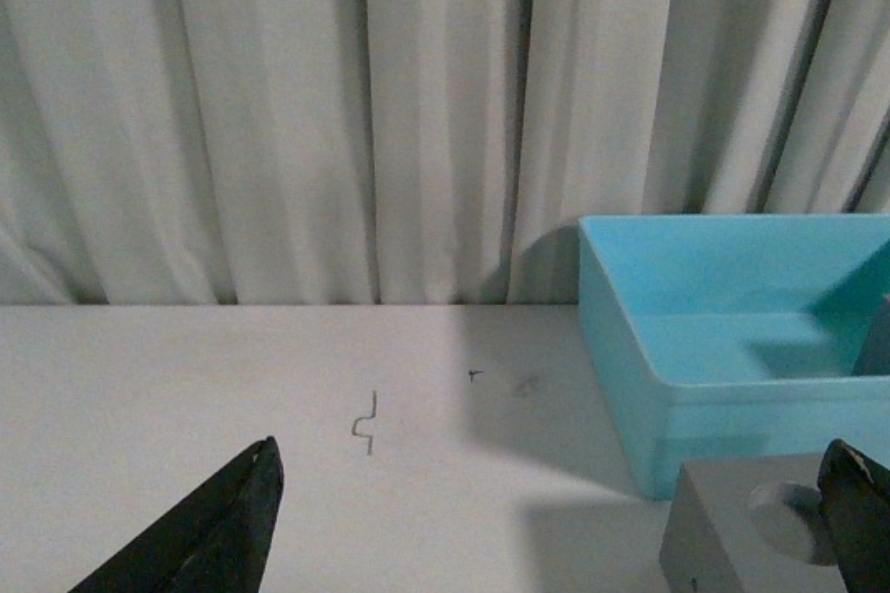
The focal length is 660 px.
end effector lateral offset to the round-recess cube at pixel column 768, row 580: right 117mm
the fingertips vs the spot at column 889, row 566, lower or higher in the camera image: higher
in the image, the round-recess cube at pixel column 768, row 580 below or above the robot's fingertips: below
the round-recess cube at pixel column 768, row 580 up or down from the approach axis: down
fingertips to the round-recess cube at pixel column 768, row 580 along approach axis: 109mm
